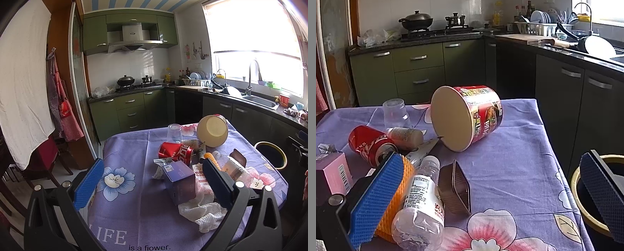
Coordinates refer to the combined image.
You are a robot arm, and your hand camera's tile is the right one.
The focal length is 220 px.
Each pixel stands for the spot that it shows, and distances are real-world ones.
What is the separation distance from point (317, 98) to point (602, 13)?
2.080 metres

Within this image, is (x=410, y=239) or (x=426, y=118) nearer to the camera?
(x=410, y=239)

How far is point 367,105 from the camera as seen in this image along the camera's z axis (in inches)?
74.29

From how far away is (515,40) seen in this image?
1.285 meters

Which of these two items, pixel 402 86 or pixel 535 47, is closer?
pixel 535 47

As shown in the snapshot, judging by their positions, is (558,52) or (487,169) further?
(558,52)

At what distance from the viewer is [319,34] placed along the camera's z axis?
3.357 feet

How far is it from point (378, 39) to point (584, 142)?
196.1 centimetres

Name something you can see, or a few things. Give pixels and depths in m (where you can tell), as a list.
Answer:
- noodle tub [468,121]: 0.386 m
- small brown tray [456,192]: 0.271 m
- clear plastic bottle [421,201]
- table [519,130]: 0.490 m

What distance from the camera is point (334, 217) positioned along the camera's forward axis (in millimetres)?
63

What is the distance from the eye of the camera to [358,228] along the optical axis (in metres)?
0.072

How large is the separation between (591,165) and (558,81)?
1.020 metres

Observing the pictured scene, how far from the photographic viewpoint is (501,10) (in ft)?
7.311

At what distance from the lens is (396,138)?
431 mm

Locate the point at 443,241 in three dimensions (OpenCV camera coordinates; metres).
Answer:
(-0.038, 0.155, 0.260)

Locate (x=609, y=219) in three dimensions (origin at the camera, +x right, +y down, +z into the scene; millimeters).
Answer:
(59, 44, 73)

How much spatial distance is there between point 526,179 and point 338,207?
32.5 cm

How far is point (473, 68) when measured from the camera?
1996 millimetres
